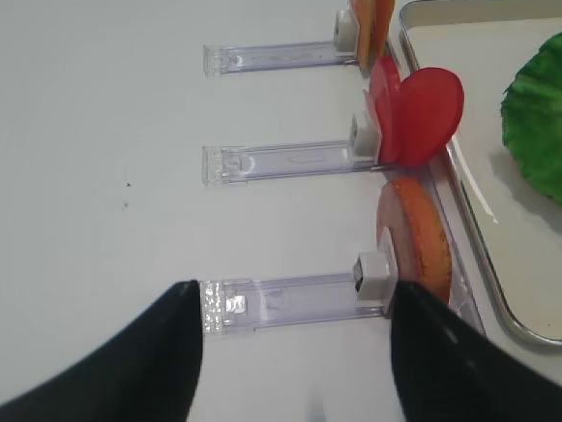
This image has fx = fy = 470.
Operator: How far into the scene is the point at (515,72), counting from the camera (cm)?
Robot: 42.7 cm
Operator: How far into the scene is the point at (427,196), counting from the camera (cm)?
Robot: 27.5 cm
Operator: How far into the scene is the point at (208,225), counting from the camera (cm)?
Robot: 37.2 cm
